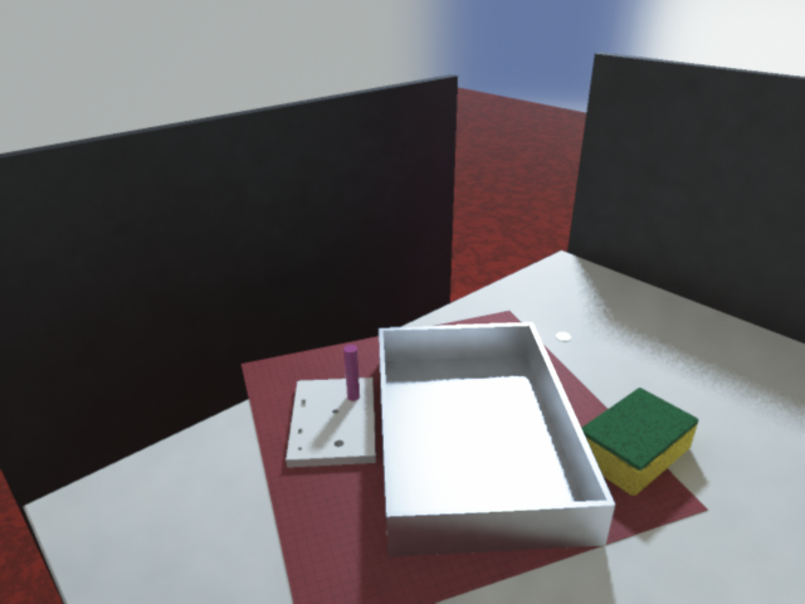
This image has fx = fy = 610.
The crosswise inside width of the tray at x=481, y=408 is 19cm.
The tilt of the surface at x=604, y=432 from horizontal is 0 deg.
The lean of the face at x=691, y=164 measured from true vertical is 0 deg.
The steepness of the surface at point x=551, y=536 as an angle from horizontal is 90 deg.
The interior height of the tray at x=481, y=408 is 5cm.
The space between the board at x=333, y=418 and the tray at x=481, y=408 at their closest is 1cm.
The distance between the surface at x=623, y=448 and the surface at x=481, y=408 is 17cm.
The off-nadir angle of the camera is 60 deg.
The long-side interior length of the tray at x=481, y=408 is 29cm.
